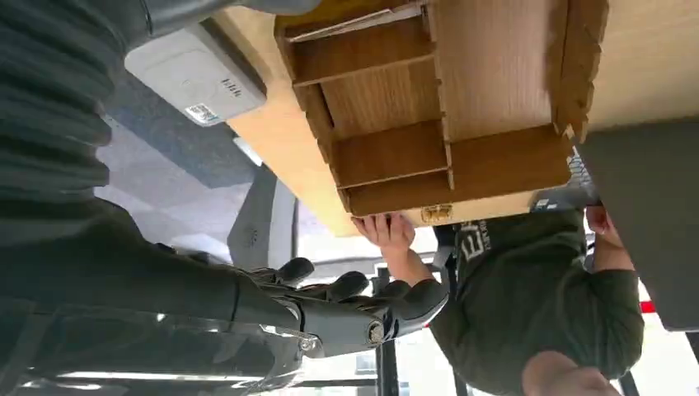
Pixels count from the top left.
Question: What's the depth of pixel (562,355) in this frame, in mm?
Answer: About 777 millimeters from the camera.

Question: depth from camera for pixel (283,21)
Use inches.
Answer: 9.1 inches from the camera.

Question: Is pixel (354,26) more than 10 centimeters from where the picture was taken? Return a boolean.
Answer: True

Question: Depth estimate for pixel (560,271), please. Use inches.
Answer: About 34.1 inches.

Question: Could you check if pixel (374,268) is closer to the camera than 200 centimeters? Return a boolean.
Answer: False

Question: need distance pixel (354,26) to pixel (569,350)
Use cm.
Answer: They're about 85.1 centimeters apart.

